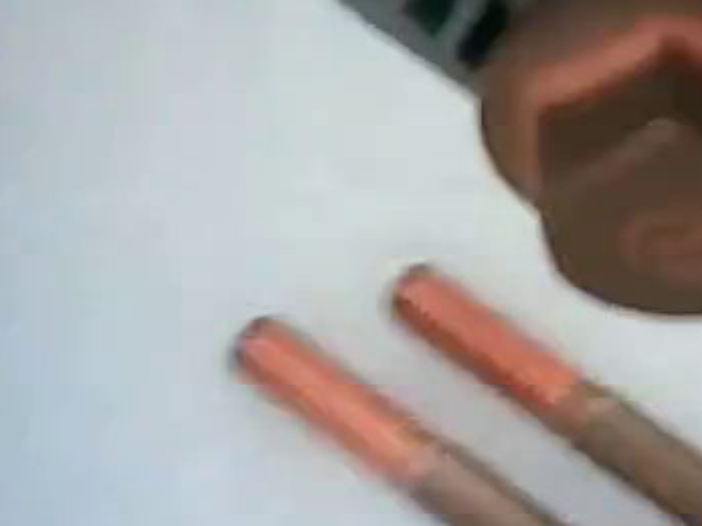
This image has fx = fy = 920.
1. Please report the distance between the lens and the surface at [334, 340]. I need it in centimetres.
26.6 cm.
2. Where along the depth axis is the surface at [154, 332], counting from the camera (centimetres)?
Its depth is about 27.1 cm.
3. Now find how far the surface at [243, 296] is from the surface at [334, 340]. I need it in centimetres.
approx 2.9 cm
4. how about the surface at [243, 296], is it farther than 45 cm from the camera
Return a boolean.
False
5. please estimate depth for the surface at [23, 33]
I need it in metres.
Somewhere near 0.270 m.
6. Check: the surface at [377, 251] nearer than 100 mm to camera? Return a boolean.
False
